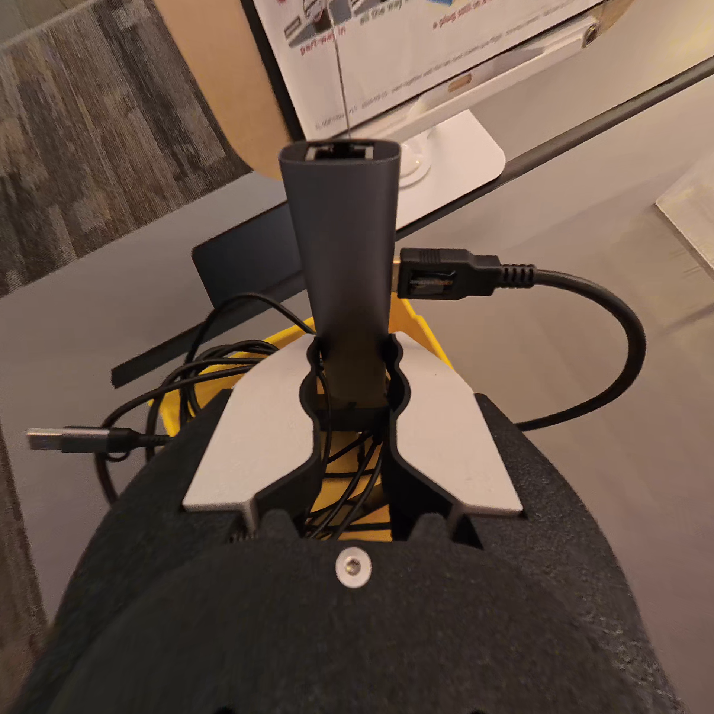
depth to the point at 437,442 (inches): 3.0
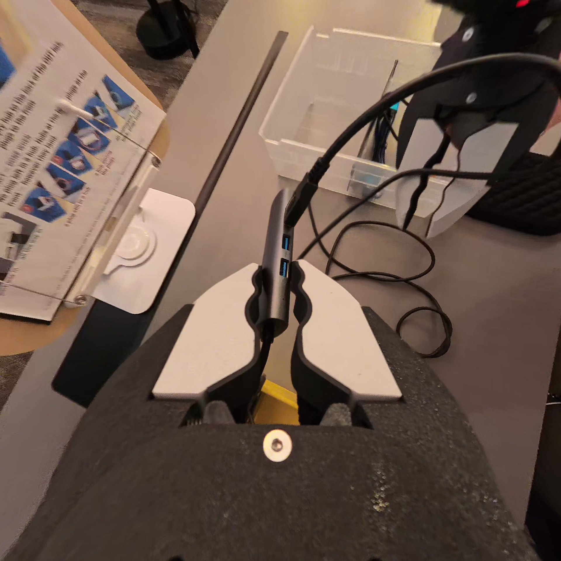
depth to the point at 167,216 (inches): 17.3
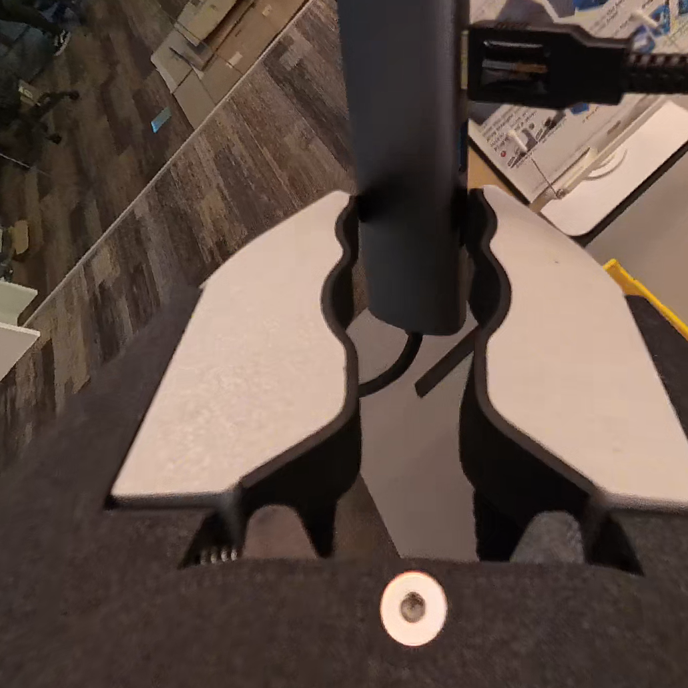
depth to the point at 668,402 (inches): 2.8
